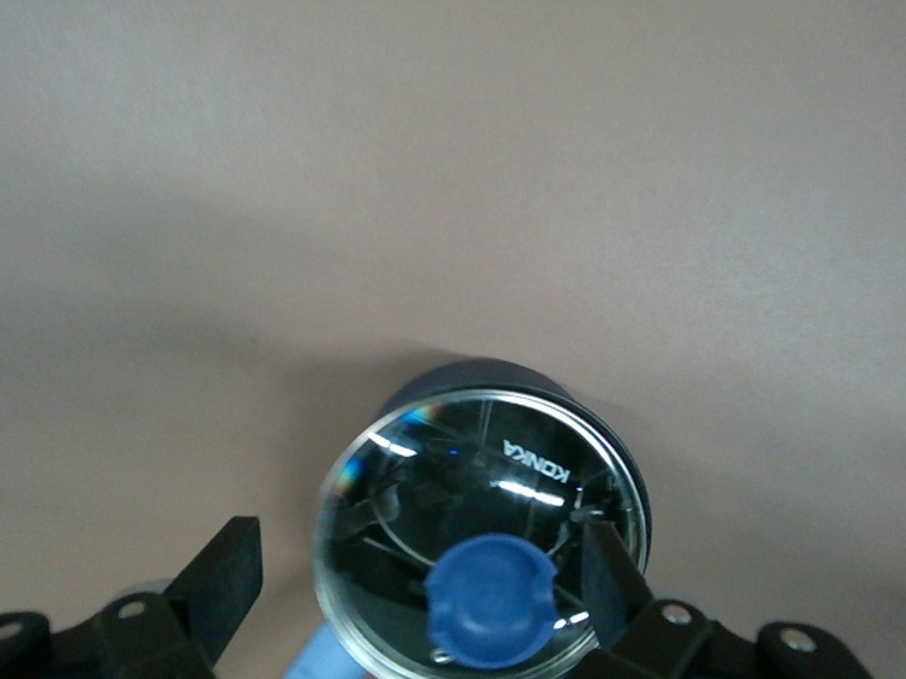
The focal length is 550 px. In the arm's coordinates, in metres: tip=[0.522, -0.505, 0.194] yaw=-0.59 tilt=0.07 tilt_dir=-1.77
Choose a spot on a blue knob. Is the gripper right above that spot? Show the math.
Blue knob: pixel (491, 601)
Going straight down, the gripper lands at: (433, 398)
Offset right in the picture ≈ 0.025 m
Offset up in the picture ≈ -0.058 m
Picture right, in the arm's axes = (cos(yaw), sin(yaw)) = (cos(-0.59), sin(-0.59)) = (0.831, -0.556)
Picture up, in the arm's axes = (-sin(yaw), cos(yaw)) = (0.556, 0.831)
Move = offset right × picture right + offset up × picture up = 0.025 × (0.831, -0.556) + (-0.058) × (0.556, 0.831) = (-0.011, -0.062) m
Target = tip + move = (0.522, -0.505) + (-0.011, -0.062) = (0.511, -0.567) m
Distance to move = √((-0.011)² + (-0.062)²) = 0.063 m
Lined up (within 0.02 m)? 0.063 ≥ 0.02, so no
